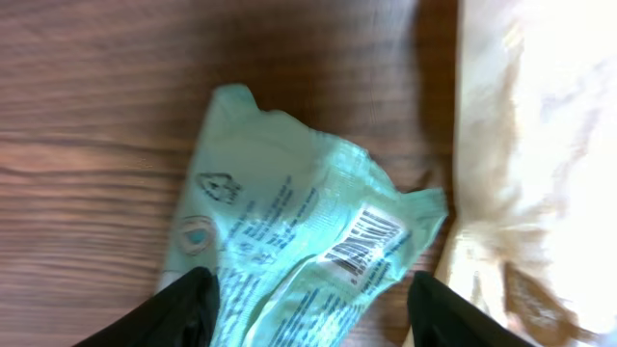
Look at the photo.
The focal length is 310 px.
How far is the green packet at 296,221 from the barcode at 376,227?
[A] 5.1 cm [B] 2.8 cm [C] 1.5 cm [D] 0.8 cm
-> [B] 2.8 cm
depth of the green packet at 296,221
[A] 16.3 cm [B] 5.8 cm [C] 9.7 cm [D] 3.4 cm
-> [C] 9.7 cm
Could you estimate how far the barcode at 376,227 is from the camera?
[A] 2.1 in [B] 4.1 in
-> [B] 4.1 in
